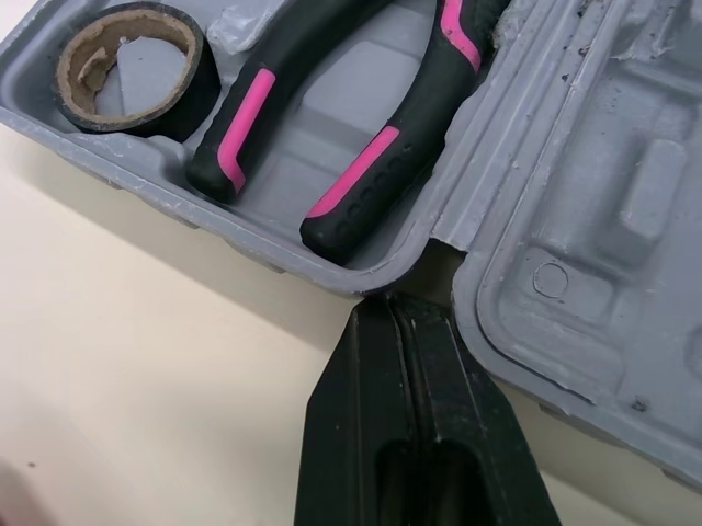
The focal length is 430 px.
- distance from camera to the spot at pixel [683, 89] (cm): 10.3
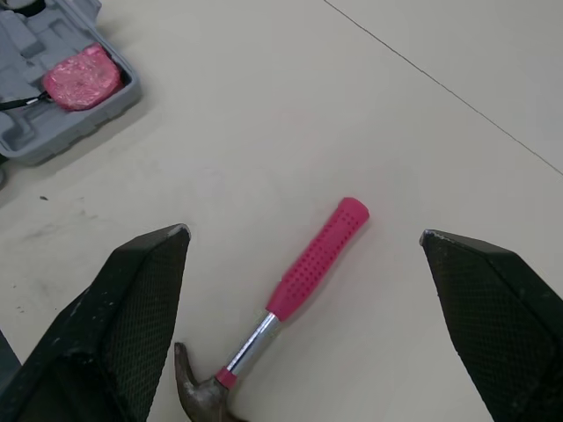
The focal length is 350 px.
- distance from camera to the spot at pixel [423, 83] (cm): 31.6
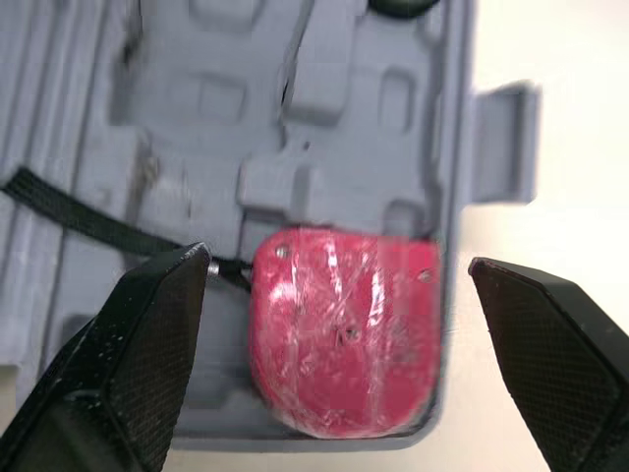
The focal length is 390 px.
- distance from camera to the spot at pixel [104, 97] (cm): 10.8
